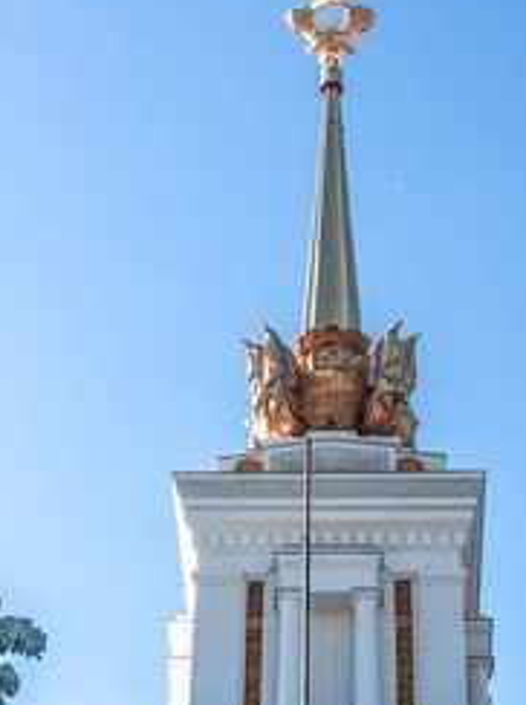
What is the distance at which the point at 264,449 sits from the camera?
93.5 feet

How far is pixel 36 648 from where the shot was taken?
1020 inches

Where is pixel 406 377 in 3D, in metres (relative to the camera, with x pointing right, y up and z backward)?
(1.84, -0.32, -29.65)

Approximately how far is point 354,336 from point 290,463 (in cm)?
251

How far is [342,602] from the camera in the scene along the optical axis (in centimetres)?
2659

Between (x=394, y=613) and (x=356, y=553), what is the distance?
0.87 meters

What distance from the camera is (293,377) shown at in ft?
96.7

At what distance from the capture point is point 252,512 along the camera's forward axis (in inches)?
1073

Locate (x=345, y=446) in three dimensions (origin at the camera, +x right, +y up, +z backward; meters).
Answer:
(1.01, -1.15, -28.30)

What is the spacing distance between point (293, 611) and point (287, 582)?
389 mm

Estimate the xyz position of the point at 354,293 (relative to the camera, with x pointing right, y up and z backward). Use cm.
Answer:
(122, 79, -3107)

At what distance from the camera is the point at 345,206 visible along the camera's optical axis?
108ft

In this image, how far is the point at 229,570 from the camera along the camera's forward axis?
2694 centimetres

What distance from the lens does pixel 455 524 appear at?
27.2 meters

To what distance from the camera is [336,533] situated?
2723 centimetres
